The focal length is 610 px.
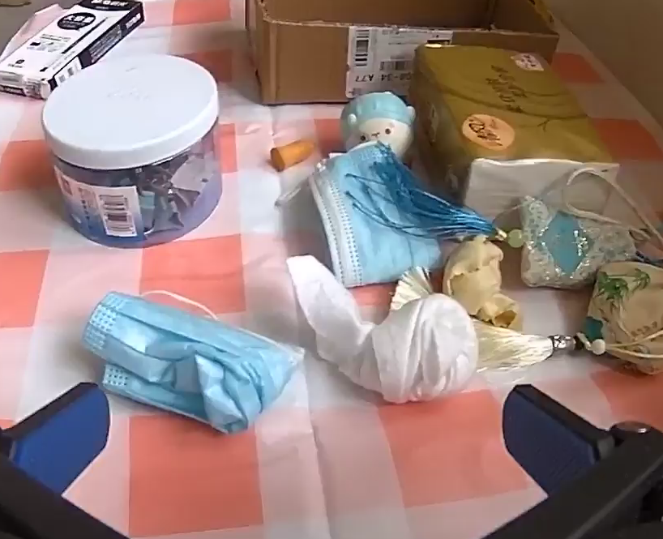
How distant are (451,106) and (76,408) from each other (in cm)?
27.9

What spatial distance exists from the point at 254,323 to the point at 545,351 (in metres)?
0.146

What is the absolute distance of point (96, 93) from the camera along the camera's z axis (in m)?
0.308

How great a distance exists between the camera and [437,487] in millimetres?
238

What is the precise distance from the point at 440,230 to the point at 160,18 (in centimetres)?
37.4

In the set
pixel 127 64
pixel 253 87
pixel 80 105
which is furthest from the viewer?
pixel 253 87

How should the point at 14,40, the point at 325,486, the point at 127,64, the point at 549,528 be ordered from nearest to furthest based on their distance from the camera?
the point at 549,528 → the point at 325,486 → the point at 127,64 → the point at 14,40

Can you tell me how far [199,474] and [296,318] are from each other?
0.095 metres

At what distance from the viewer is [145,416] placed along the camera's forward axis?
253 mm

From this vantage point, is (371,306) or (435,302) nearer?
(435,302)

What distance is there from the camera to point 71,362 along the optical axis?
272mm

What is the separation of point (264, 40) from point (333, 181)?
128 mm

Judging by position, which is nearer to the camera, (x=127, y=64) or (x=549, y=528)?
(x=549, y=528)

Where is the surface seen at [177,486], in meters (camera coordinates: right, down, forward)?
(-0.063, 0.090, 0.233)

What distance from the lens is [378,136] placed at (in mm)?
354

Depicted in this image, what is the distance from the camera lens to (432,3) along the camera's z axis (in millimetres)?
510

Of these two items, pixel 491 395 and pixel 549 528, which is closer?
pixel 549 528

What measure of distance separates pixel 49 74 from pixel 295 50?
0.644 feet

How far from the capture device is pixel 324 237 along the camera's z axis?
338mm

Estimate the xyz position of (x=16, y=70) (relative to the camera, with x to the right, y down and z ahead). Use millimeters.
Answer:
(-252, -159, 419)

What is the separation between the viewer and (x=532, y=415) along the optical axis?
0.121 metres

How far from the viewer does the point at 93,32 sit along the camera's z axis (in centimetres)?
46.6

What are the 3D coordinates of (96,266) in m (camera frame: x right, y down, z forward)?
(-0.130, -0.001, 0.316)
